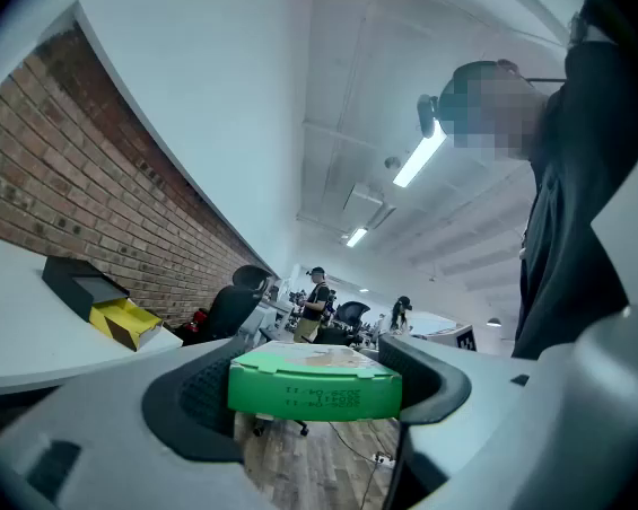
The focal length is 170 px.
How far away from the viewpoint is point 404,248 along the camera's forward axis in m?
4.35

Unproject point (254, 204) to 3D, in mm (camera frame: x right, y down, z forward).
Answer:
(-684, -540, 1712)

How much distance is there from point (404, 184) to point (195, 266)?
2.58m

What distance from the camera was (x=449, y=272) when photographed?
4345 millimetres

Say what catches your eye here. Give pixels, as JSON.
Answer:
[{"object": "open box", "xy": [101, 302]}]

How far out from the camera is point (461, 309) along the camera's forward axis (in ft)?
13.65

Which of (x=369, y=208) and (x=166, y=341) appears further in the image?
(x=369, y=208)

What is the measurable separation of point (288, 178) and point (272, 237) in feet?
3.25

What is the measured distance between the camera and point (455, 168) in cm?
184.3

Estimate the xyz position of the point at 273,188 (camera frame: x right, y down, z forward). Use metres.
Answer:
(-0.566, -0.839, 2.034)

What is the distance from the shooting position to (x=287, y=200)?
2.82 meters

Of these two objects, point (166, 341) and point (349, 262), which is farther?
point (349, 262)

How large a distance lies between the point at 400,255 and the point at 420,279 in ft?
3.34

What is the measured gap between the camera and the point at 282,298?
472.9cm

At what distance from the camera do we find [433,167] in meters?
2.00

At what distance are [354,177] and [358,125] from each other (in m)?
0.98

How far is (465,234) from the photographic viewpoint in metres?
2.88
